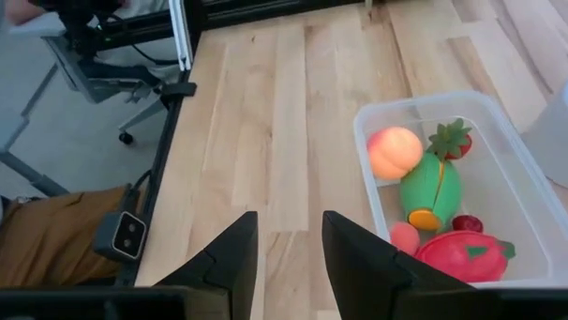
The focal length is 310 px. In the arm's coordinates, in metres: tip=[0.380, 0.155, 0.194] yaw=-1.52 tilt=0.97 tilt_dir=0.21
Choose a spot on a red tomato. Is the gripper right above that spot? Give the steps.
Red tomato: pixel (460, 258)
Where the gripper would land: (330, 314)
Offset right in the image ≈ 0.107 m
Offset up in the image ≈ 0.029 m
Image right, in the arm's axes = (cos(yaw), sin(yaw)) = (cos(-1.52), sin(-1.52)) = (0.051, -0.999)
Image up, in the arm's axes = (-sin(yaw), cos(yaw)) = (0.999, 0.051)
Move = offset right × image right + offset up × image up = 0.107 × (0.051, -0.999) + 0.029 × (0.999, 0.051) = (0.034, -0.105) m
New position = tip + move = (0.380, 0.155) + (0.034, -0.105) = (0.414, 0.050) m
Distance to move = √(0.034² + (-0.105)²) = 0.110 m
Lined up (within 0.02 m)? 0.110 ≥ 0.02, so no
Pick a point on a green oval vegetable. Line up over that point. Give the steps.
Green oval vegetable: pixel (430, 192)
Where the gripper would land: (330, 314)
Offset right in the image ≈ 0.100 m
Offset up in the image ≈ 0.087 m
Image right, in the arm's axes = (cos(yaw), sin(yaw)) = (cos(-1.52), sin(-1.52)) = (0.051, -0.999)
Image up, in the arm's axes = (-sin(yaw), cos(yaw)) = (0.999, 0.051)
Move = offset right × image right + offset up × image up = 0.100 × (0.051, -0.999) + 0.087 × (0.999, 0.051) = (0.092, -0.095) m
New position = tip + move = (0.380, 0.155) + (0.092, -0.095) = (0.472, 0.060) m
Distance to move = √(0.092² + (-0.095)²) = 0.132 m
Already lined up (within 0.02 m)? 0.132 ≥ 0.02, so no
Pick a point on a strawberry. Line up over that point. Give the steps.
Strawberry: pixel (451, 139)
Where the gripper would land: (330, 314)
Offset right in the image ≈ 0.130 m
Offset up in the image ≈ 0.138 m
Image right, in the arm's axes = (cos(yaw), sin(yaw)) = (cos(-1.52), sin(-1.52)) = (0.051, -0.999)
Image up, in the arm's axes = (-sin(yaw), cos(yaw)) = (0.999, 0.051)
Move = offset right × image right + offset up × image up = 0.130 × (0.051, -0.999) + 0.138 × (0.999, 0.051) = (0.144, -0.123) m
New position = tip + move = (0.380, 0.155) + (0.144, -0.123) = (0.524, 0.032) m
Distance to move = √(0.144² + (-0.123)²) = 0.189 m
Already lined up (within 0.02 m)? 0.189 ≥ 0.02, so no
